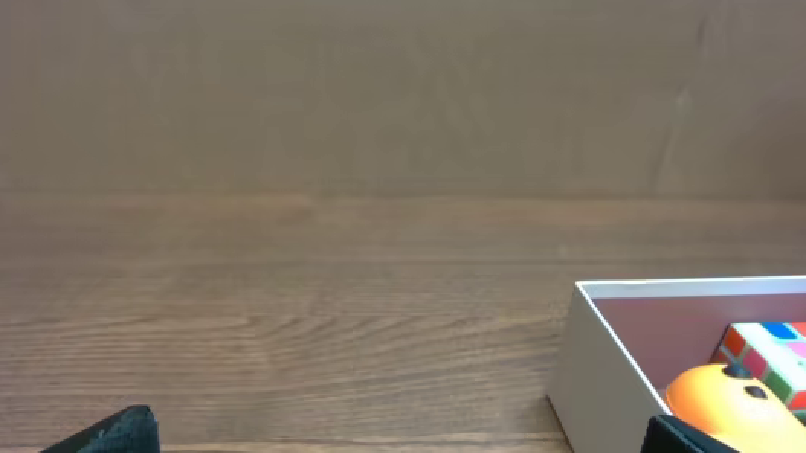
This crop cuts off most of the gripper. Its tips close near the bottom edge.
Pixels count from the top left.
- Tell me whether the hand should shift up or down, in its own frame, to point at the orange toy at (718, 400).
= down
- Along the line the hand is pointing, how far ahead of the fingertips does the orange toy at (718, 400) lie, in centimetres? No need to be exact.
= 12
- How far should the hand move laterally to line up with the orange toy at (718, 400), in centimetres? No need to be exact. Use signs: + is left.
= -16
